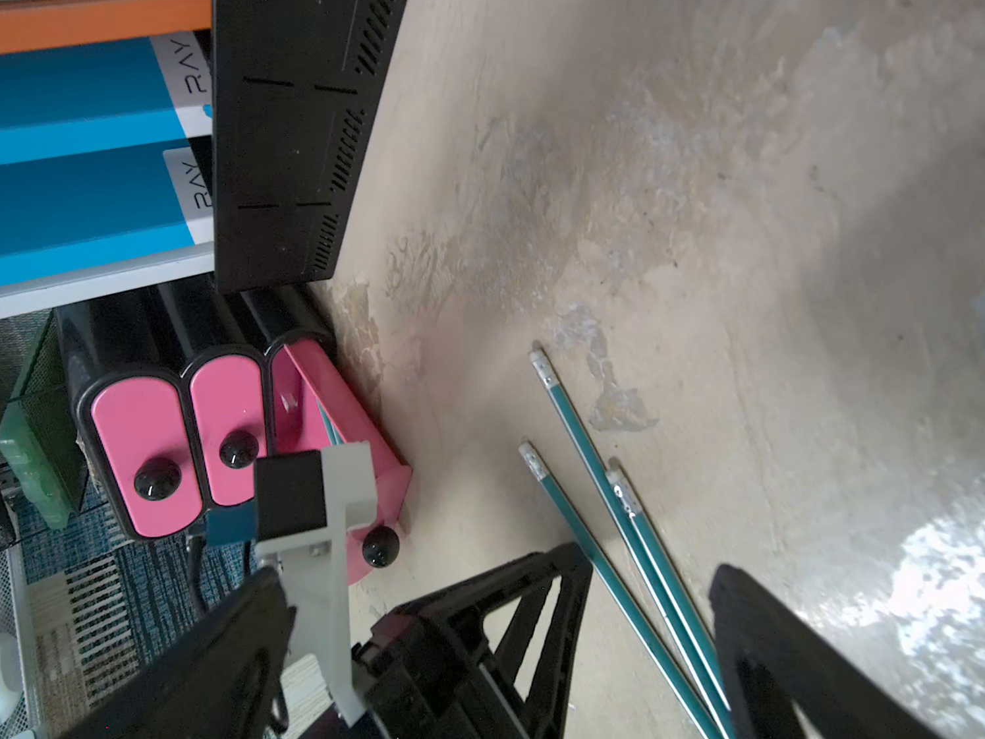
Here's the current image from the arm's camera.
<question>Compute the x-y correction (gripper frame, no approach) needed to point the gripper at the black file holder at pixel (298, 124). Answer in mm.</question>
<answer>118 mm to the left, 79 mm up</answer>
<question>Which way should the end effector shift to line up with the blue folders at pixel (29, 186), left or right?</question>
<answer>left</answer>
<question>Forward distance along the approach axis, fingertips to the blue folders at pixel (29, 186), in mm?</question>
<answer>213 mm</answer>
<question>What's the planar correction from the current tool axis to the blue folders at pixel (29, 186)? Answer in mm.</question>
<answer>283 mm to the left, 48 mm up</answer>
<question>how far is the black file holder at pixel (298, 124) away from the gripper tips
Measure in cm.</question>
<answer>26 cm</answer>
